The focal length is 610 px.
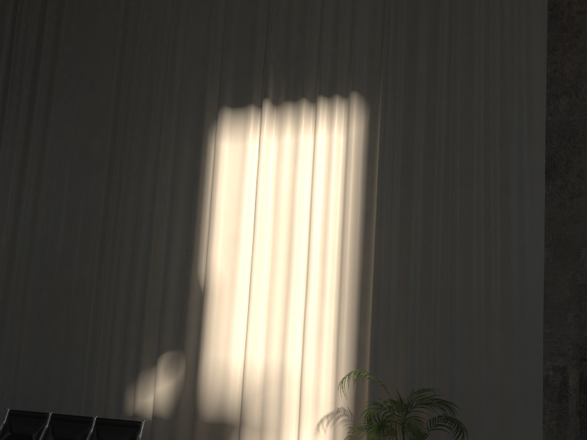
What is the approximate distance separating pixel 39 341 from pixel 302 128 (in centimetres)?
420

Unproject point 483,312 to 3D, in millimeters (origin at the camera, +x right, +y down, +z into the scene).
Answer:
(1809, 874, 5758)

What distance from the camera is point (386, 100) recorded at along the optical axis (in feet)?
22.1

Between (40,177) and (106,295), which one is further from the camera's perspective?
(40,177)

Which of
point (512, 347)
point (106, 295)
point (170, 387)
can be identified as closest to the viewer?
point (512, 347)

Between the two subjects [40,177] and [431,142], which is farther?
[40,177]

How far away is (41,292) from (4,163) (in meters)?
1.98

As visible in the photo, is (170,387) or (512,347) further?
(170,387)

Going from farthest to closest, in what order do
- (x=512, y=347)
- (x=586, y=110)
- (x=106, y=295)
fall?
1. (x=106, y=295)
2. (x=586, y=110)
3. (x=512, y=347)

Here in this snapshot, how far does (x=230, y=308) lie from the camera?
22.2ft

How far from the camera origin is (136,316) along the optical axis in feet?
23.7

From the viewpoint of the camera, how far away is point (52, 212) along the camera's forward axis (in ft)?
26.6

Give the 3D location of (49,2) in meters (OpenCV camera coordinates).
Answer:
(-3.36, -2.95, 9.11)

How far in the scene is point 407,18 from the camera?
6.92 m

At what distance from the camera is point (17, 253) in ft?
27.0

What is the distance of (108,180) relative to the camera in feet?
25.8

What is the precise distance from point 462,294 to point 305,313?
163cm

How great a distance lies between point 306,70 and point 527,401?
424cm

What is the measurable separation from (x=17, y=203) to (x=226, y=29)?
3.57 meters

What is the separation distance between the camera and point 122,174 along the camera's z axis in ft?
25.7

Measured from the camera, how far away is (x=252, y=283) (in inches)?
263

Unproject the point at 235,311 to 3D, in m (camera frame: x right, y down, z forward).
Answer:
(-0.64, 1.00, 6.73)

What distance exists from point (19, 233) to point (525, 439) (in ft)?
22.1
